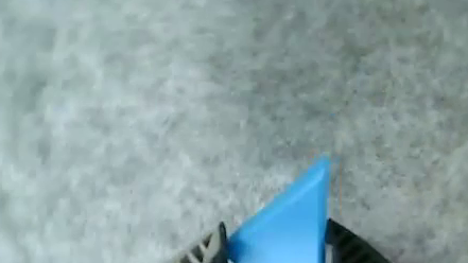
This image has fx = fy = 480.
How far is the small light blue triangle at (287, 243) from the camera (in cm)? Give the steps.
Actual size ≈ 2.4 cm
Edge pixels: (229, 240), (324, 246)
Size in the image = sqrt((324 - 229)^2 + (246 - 240)^2) = 95 px
Distance = focal length * actual size / size in the image = 480 * 2.4 / 95 = 12.1 cm
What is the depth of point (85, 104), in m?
0.13
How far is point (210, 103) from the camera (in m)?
0.13
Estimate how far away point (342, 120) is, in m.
0.14
